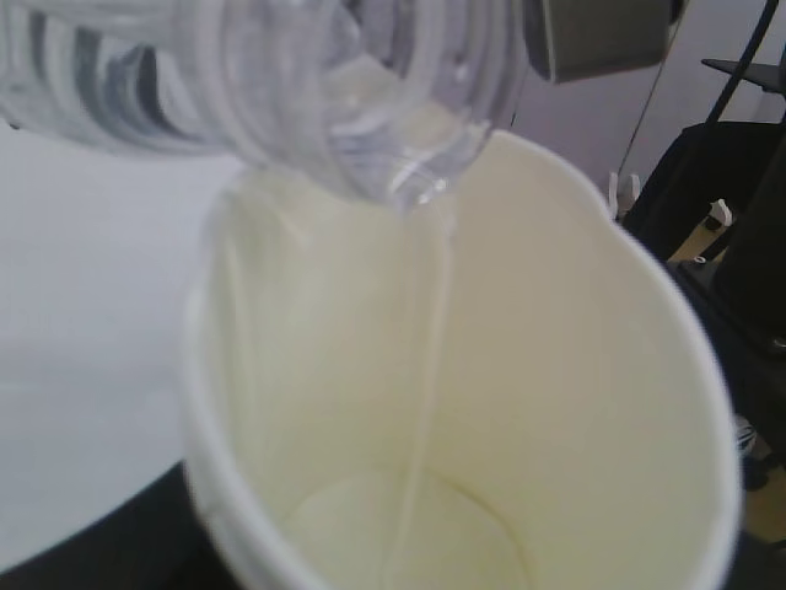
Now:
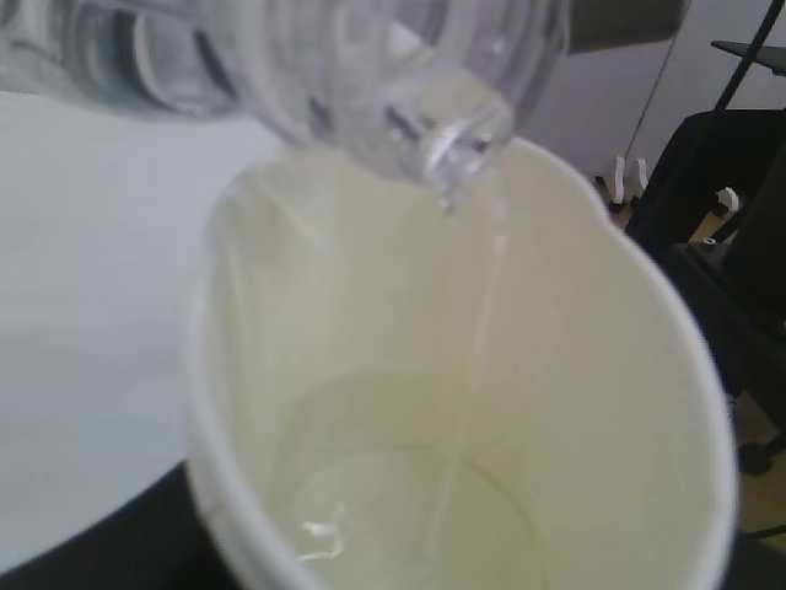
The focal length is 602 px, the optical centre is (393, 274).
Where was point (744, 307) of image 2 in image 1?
[736, 326]
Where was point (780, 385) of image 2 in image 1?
[772, 404]
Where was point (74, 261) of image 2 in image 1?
[67, 283]
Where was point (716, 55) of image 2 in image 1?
[707, 72]
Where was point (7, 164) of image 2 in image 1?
[2, 186]
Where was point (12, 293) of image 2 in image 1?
[5, 316]
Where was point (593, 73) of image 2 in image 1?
[586, 89]
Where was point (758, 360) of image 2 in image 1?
[750, 379]
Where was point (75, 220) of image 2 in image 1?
[69, 242]
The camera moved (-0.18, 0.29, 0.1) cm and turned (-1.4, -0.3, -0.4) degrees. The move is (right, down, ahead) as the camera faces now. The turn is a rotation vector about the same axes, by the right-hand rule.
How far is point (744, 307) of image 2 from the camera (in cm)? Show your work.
In image 1: (736, 326)
Lens distortion: small
With the camera's turn undone = (736, 326) rotated by (1.4, 0.3, 0.4) degrees = (739, 314)
Parallax in y = 314 − 307 = 7 px, too small to triangulate
Estimated depth ≈ 26.8 cm
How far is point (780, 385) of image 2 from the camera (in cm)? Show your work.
In image 1: (772, 404)
Lens distortion: small
With the camera's turn undone = (772, 404) rotated by (1.4, 0.3, 0.4) degrees = (774, 392)
Parallax in y = 392 − 385 = 7 px, too small to triangulate
Estimated depth ≈ 24.7 cm
